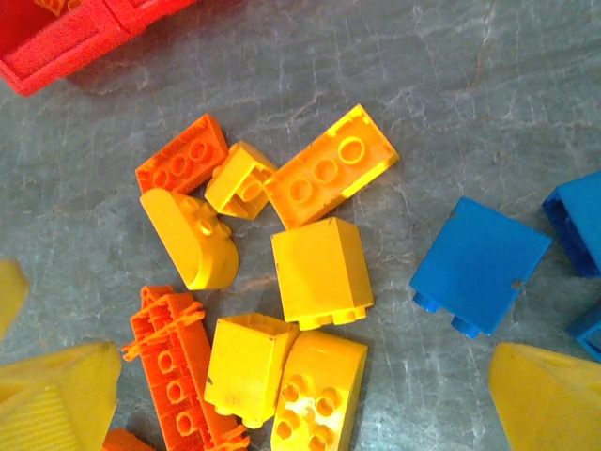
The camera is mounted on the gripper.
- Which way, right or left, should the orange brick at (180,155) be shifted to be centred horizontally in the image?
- right
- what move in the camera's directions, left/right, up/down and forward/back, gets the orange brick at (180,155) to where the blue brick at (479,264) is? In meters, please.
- right by 0.135 m; down by 0.055 m; back by 0.094 m
